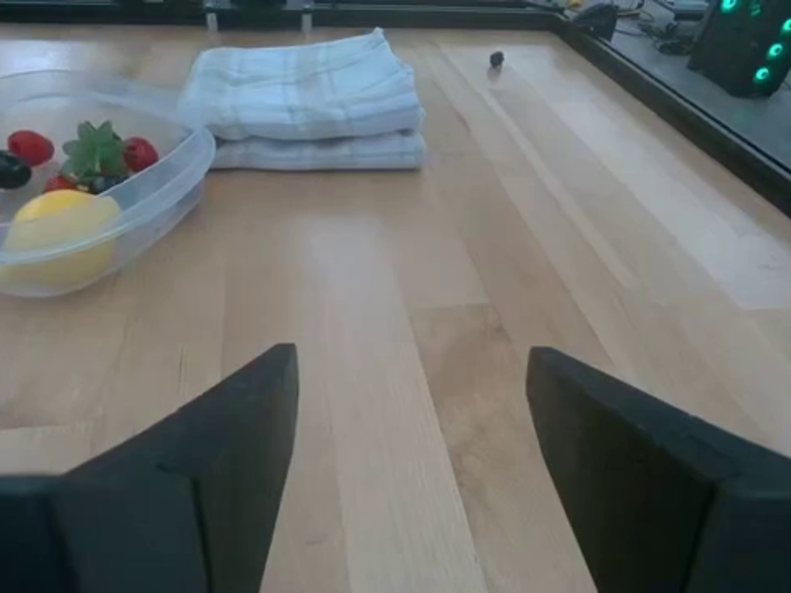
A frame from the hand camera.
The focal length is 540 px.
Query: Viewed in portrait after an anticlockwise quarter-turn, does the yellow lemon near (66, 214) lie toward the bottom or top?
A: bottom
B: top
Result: A: bottom
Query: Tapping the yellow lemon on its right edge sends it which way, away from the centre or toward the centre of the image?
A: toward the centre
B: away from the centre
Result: B: away from the centre
